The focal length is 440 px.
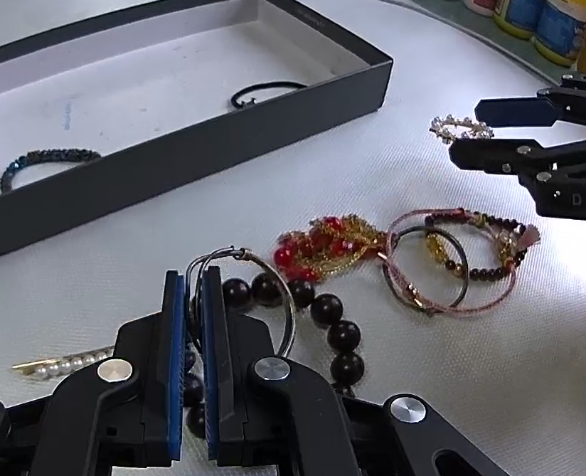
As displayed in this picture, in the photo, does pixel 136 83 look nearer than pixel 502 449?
No

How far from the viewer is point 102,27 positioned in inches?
11.49

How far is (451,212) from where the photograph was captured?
0.244 m

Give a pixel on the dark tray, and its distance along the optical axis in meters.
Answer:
(167, 163), 0.219 meters

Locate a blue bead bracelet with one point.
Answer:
(45, 159)

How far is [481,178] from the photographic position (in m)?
0.277

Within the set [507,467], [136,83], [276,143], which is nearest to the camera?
[507,467]

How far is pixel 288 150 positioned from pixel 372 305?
11.4 cm

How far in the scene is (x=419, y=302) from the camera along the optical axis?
208 mm

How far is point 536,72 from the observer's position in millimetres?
395

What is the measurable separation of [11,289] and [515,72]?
1.512 feet

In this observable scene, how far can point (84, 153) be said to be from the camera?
23.5 cm

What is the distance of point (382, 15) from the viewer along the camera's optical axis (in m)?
0.422

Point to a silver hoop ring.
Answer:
(263, 277)

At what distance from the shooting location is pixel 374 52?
11.23 inches

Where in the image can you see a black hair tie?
(263, 92)

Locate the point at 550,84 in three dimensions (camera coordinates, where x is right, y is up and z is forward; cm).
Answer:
(28.2, 14.4, 38.5)

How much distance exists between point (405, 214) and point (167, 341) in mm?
187

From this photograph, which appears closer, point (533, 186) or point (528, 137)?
point (533, 186)

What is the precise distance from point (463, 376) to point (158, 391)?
0.161 m

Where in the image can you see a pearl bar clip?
(64, 362)

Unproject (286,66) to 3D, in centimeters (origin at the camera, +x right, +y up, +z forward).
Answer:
(-0.2, 13.4, 32.7)
